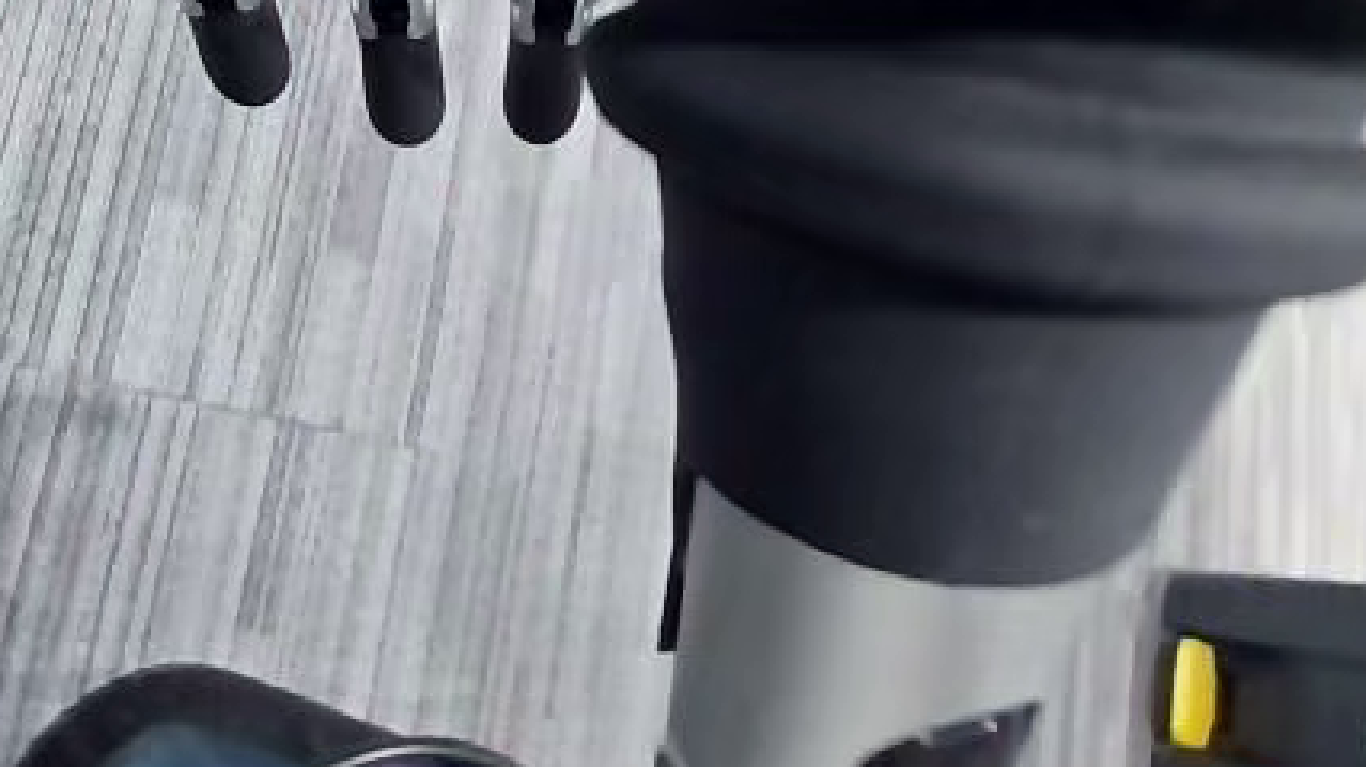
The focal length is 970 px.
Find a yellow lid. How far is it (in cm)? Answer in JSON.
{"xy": [1191, 710], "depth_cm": 118.9}
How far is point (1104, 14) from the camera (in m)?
0.052
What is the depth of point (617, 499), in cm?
67.6
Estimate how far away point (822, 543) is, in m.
0.070
